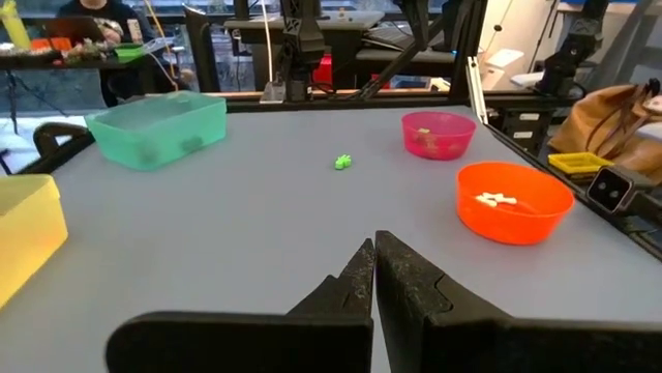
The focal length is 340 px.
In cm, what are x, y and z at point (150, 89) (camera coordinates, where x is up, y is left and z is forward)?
(63.7, 116.8, 211.6)

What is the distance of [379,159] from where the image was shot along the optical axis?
20.72 inches

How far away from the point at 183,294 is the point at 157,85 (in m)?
2.282

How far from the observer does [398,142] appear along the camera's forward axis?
58.4 centimetres

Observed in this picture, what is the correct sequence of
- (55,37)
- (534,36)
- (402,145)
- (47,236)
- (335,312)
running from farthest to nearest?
(534,36) > (55,37) > (402,145) > (47,236) > (335,312)

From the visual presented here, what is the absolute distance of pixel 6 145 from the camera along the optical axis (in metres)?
2.789

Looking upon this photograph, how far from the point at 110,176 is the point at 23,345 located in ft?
0.919

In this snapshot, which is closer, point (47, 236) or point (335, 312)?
point (335, 312)

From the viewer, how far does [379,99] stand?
0.751 metres

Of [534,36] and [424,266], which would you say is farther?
[534,36]

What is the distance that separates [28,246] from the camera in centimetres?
30.2

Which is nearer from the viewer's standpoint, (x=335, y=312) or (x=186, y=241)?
(x=335, y=312)

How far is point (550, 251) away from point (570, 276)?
3.5 cm

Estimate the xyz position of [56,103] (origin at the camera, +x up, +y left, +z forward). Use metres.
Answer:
(0.863, 2.766, 3.297)

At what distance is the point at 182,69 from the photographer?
244.6cm

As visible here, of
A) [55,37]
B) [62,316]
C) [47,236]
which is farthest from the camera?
[55,37]

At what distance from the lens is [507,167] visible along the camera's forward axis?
411mm

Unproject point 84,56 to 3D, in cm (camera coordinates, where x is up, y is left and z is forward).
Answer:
(73.4, 137.5, 182.3)

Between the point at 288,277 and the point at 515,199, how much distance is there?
0.294 meters

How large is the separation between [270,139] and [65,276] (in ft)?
1.172

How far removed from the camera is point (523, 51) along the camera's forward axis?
335.4 cm

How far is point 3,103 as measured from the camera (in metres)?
3.213

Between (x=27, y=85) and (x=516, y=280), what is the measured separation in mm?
4372
